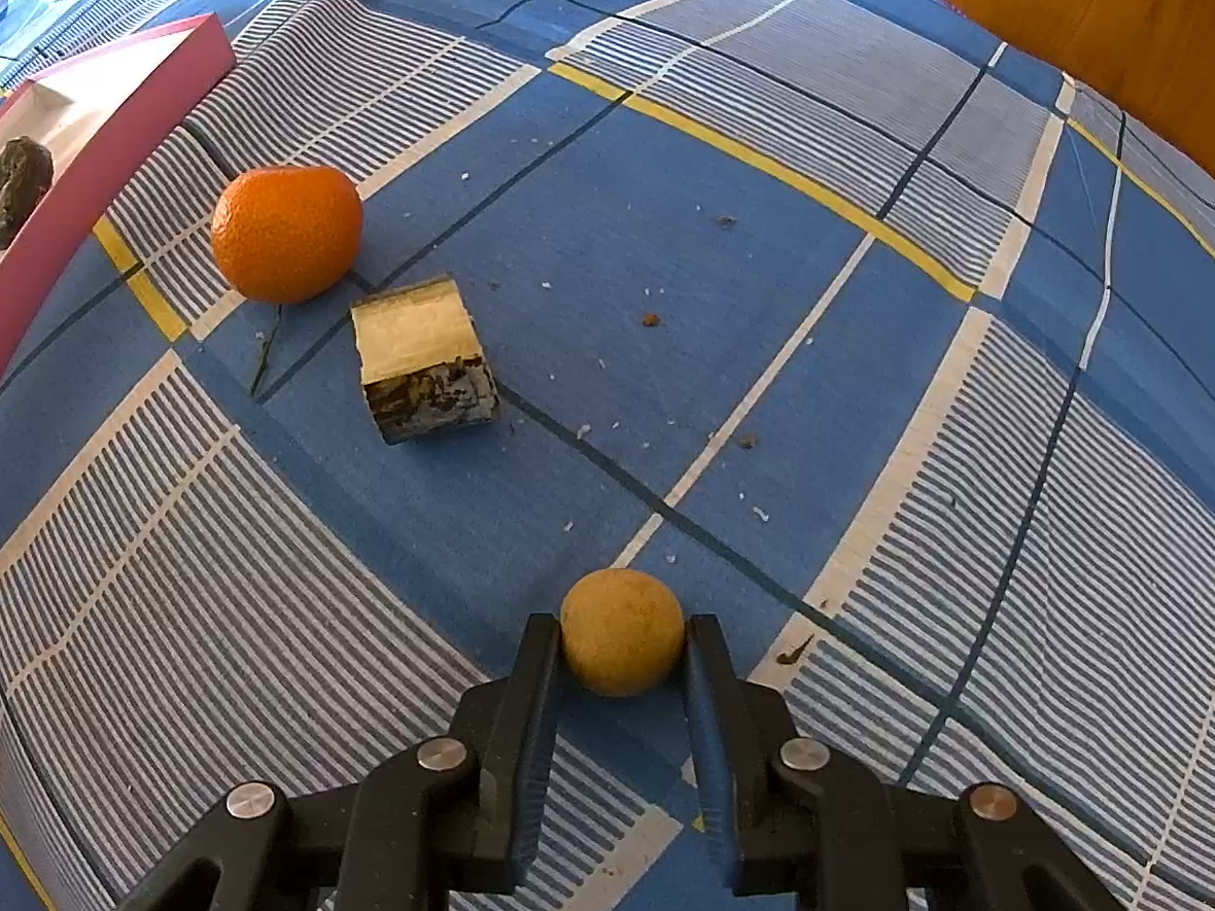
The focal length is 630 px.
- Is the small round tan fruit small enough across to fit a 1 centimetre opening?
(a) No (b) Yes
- (a) No
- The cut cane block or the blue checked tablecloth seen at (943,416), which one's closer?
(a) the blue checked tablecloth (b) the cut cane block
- (b) the cut cane block
